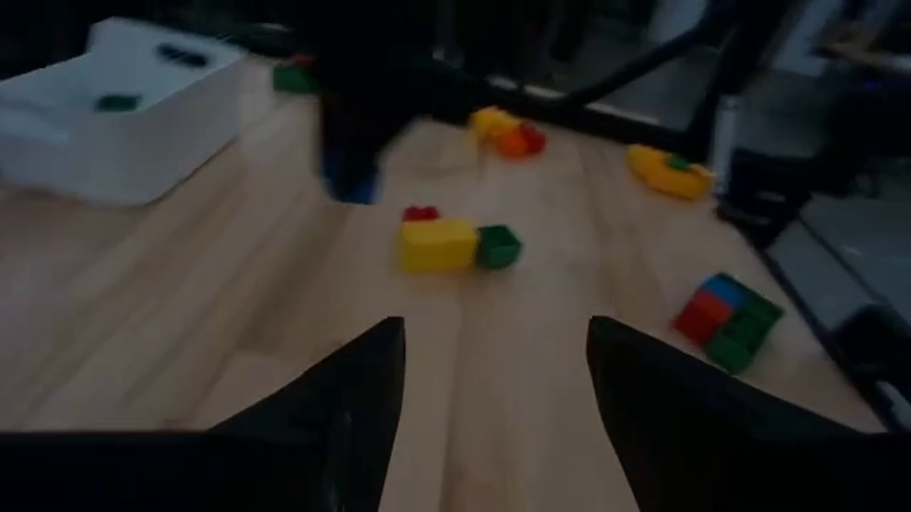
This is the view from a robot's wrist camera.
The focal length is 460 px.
Operator: Does shifting the gripper rightward move it toward the small blue block at x=719, y=286?
a. No b. Yes
Robot: b.
Operator: The small blue block at x=719, y=286 is where the green block at x=498, y=243 has to end up. Which way does it move, left or right?
a. right b. left
Robot: a.
Operator: If the gripper travels 0.2 m the way it's pointing, do its fingertips stop short of the point level with the green block at x=498, y=243?
a. No b. Yes
Robot: b.
